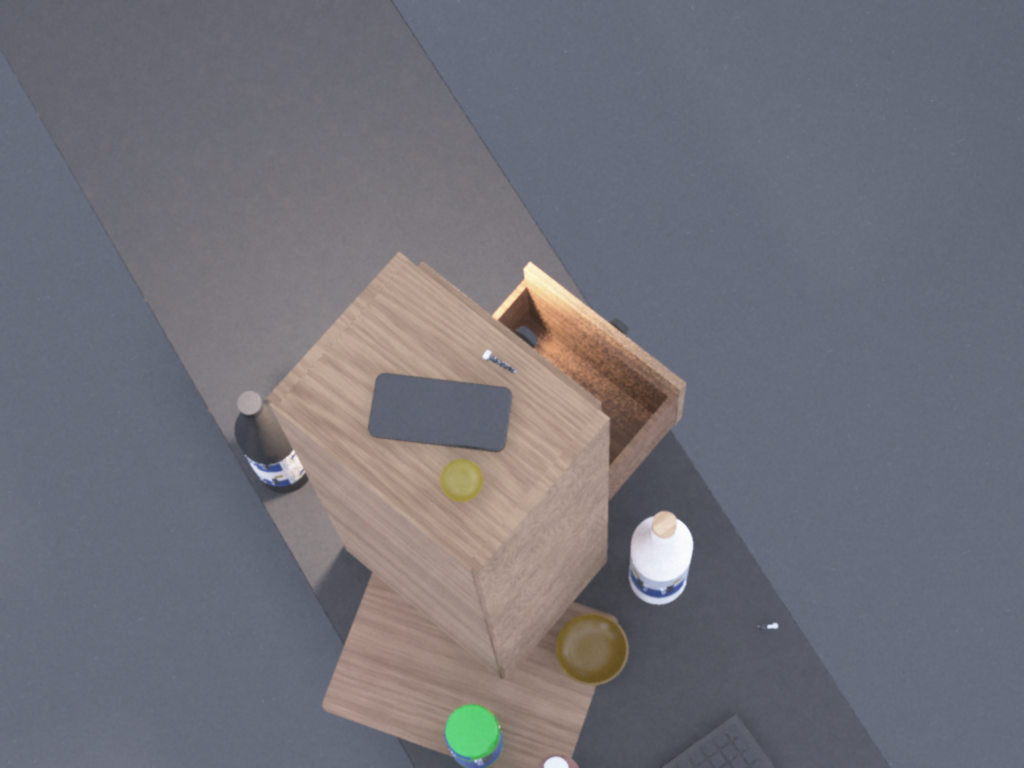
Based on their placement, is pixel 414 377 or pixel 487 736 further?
pixel 487 736

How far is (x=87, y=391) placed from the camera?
3803 mm

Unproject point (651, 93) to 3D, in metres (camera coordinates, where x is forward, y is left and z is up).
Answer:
(3.936, -0.266, 0.554)

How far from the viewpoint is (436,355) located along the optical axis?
212.2 cm

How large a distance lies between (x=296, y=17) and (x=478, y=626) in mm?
1052

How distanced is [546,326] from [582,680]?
0.464 m

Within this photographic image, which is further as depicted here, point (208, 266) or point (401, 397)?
point (208, 266)

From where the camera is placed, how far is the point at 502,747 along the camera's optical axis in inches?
104.80

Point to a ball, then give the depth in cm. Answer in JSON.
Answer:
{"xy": [461, 480], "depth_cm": 203.8}

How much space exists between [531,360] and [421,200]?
2.755 feet

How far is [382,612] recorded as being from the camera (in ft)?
8.976

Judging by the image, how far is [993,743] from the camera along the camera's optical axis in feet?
11.643

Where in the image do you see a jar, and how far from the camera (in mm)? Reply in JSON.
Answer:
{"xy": [474, 736], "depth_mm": 2559}

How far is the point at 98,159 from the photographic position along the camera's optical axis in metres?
2.947

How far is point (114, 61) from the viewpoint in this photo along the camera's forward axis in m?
2.992

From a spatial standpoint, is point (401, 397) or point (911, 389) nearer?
point (401, 397)

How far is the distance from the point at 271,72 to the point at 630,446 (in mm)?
875

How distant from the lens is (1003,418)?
371.9 cm

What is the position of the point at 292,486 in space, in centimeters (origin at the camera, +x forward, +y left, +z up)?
(276.6, 29.4, -13.7)
